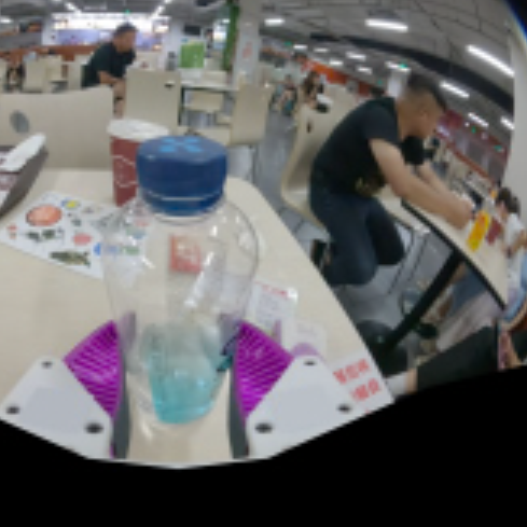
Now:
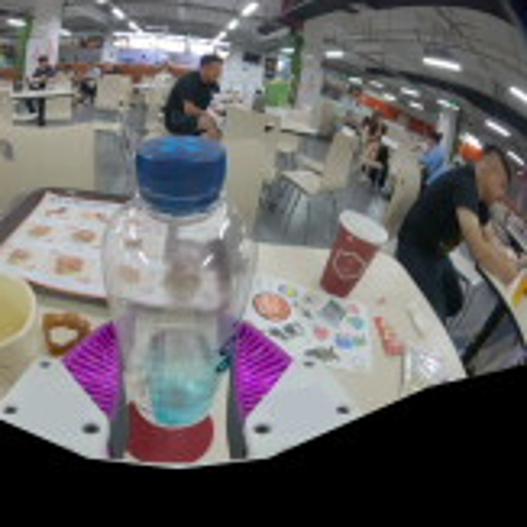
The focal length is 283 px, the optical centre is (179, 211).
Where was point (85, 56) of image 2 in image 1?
[25, 41]
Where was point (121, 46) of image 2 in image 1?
[60, 28]
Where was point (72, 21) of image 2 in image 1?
[12, 8]
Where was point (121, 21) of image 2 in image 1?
[59, 3]
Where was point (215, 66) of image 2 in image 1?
[128, 35]
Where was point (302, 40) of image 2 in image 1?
[238, 8]
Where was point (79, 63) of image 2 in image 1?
[17, 48]
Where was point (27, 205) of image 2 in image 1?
out of view
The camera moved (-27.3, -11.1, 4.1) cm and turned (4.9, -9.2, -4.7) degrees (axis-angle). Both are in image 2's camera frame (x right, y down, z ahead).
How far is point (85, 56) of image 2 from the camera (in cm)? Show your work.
Same point in image 1: (25, 41)
Lens distortion: too large to triangulate
Depth by eye ≈ 644.5 cm
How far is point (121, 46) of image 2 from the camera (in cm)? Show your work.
Same point in image 1: (60, 28)
Lens distortion: too large to triangulate
Depth by eye ≈ 653.3 cm
